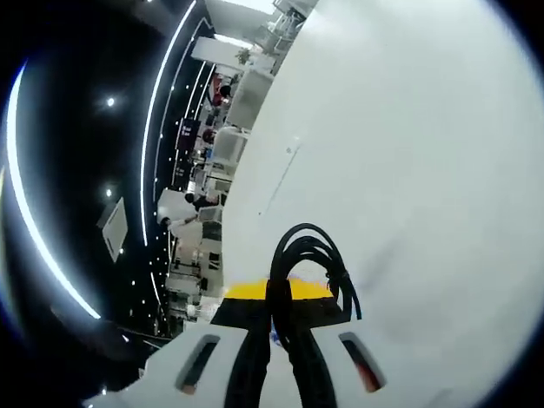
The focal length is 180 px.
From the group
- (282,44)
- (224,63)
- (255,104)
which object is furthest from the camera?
(224,63)

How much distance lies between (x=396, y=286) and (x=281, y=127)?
0.501 metres

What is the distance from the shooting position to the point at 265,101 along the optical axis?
79.4 cm

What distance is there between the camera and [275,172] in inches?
18.93

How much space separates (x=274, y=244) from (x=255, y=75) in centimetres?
117.9

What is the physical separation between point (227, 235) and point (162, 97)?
4.775 m

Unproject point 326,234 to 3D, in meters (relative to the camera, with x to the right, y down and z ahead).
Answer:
(0.073, 0.042, 0.238)

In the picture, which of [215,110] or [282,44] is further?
[215,110]

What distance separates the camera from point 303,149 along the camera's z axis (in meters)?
0.368

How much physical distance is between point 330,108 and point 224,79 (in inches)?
213.54

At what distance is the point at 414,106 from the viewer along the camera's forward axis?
137mm

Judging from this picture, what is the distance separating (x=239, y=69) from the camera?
4.062m

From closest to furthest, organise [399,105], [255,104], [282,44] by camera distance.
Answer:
[399,105] < [255,104] < [282,44]

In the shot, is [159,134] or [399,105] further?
[159,134]

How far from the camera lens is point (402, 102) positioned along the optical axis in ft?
0.502

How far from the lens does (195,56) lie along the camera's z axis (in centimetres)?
364.1

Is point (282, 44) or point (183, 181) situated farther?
point (183, 181)

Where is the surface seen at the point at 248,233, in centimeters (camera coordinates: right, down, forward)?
(-7.8, 9.8, 59.4)

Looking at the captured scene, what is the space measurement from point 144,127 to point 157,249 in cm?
374.6

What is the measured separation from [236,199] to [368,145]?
2.366 ft

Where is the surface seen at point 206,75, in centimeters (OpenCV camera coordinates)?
(-197.2, -379.6, 419.5)

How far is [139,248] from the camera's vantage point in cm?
400.0

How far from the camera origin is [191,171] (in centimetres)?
343.9
